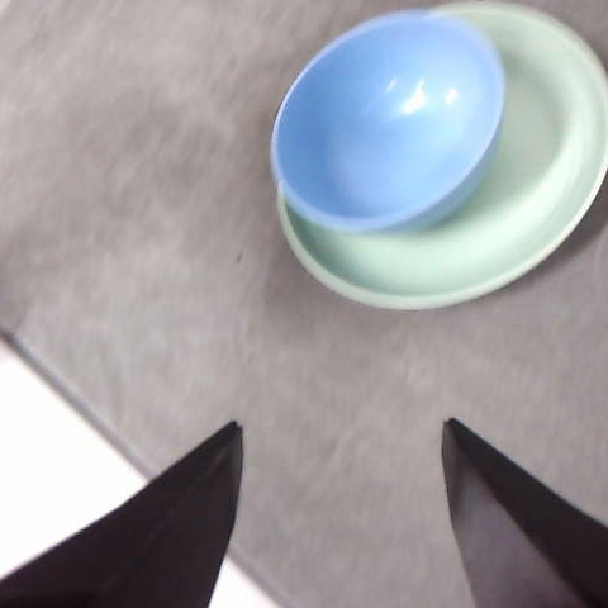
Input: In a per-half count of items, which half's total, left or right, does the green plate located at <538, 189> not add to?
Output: left
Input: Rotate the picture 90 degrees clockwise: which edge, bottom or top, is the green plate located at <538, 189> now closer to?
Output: bottom
